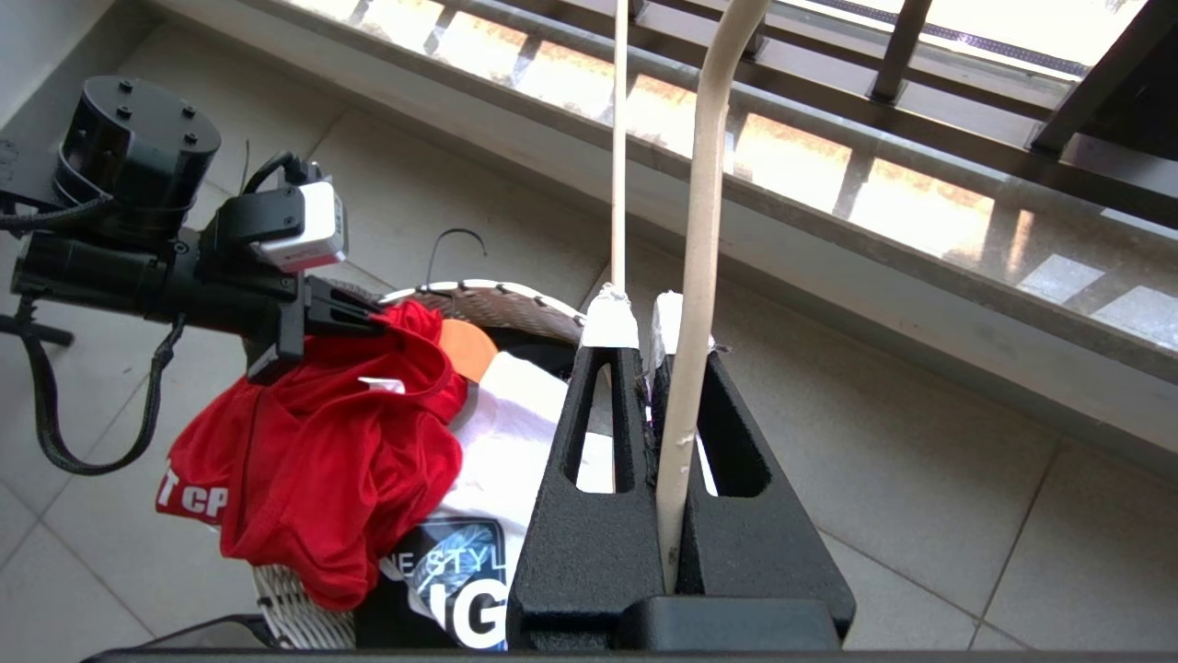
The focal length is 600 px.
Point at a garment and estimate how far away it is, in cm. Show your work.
Pixel: (317, 459)
Edges: (240, 557), (433, 311)
Size in pixels = √((433 − 240)² + (557 − 311)²) = 313 px
Physical size ≈ 21.4 cm
Depth = focal length × physical size / size in pixels = 600 × 21.4 / 313 = 41.0 cm
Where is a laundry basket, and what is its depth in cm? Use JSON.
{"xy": [497, 305], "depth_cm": 52.6}
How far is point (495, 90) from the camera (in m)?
0.672
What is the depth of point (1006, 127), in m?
0.468
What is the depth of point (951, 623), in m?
0.652
